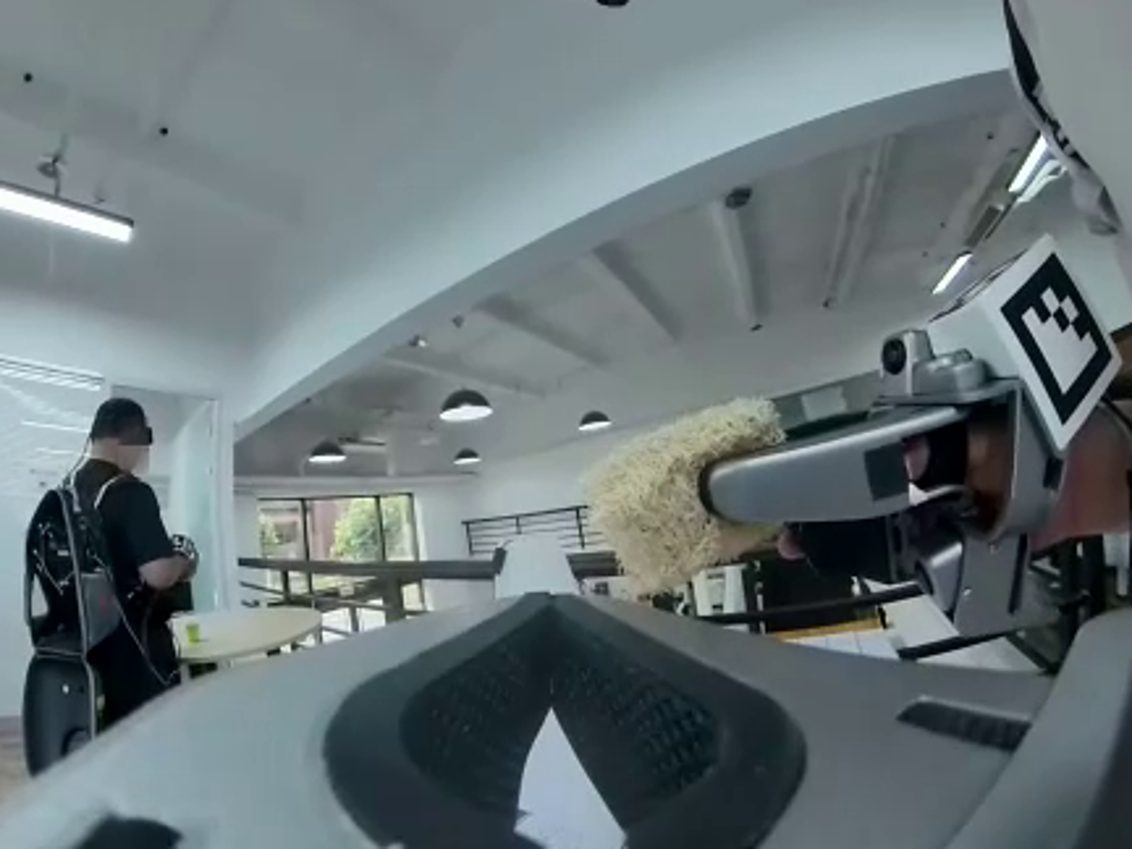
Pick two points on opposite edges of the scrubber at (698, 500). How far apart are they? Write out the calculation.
True size ≈ 6.8 cm
Opposite edges: (666, 425), (726, 562)
Size in the image = √((726 - 666)² + (562 - 425)²) = 150 px
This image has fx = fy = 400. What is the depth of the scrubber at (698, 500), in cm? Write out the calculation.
Distance from the camera = focal length × true size / size in the image = 400 × 6.8 / 150 = 18.1 cm
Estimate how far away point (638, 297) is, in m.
5.432
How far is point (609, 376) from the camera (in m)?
7.532
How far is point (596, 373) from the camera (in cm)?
763.1
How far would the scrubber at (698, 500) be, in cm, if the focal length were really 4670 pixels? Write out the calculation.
Distance from the camera = focal length × true size / size in the image = 4670 × 6.8 / 150 = 211.7 cm
